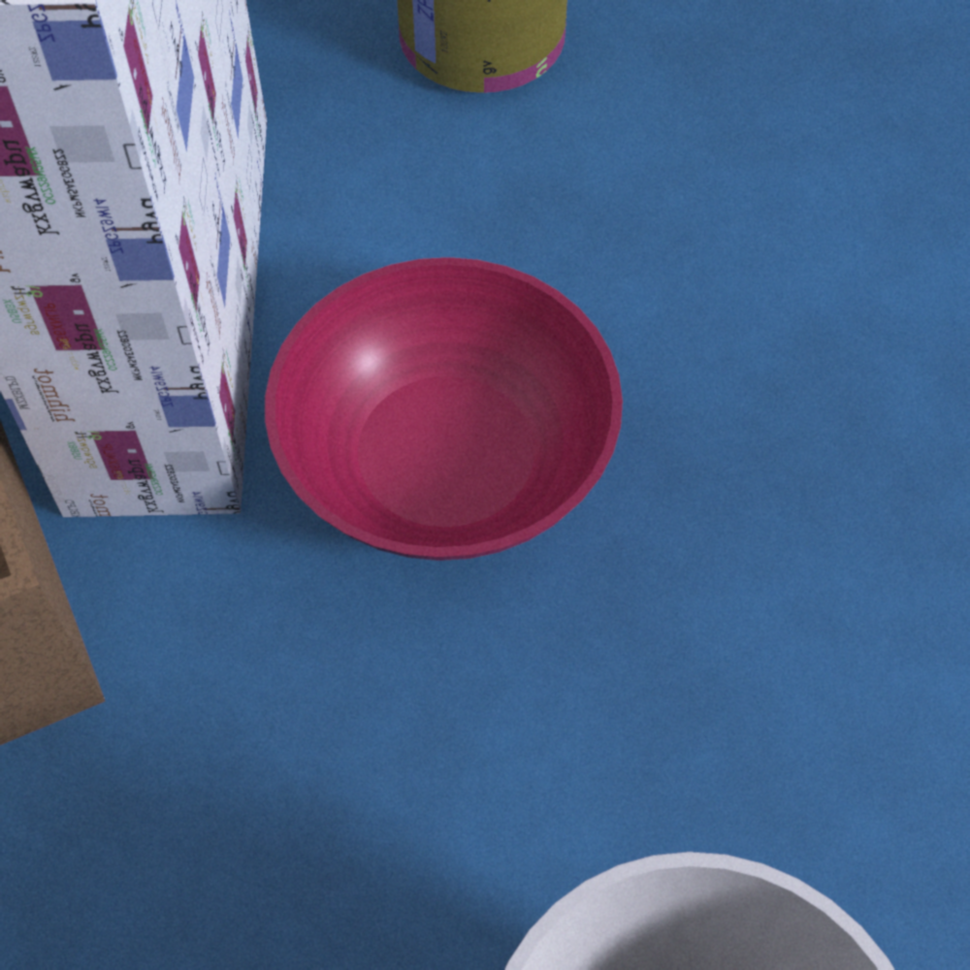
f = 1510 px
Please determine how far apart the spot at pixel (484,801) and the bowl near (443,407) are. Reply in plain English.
distance from the spot at pixel (484,801) to the bowl near (443,407) is roughly 128 mm
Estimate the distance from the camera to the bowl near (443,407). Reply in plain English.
The estimated depth of the bowl near (443,407) from the camera is 480 mm.
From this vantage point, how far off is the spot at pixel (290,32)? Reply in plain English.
In this image, the depth of the spot at pixel (290,32) is roughly 569 mm.
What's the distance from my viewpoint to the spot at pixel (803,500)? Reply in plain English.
Looking through the camera, the spot at pixel (803,500) is about 468 mm away.
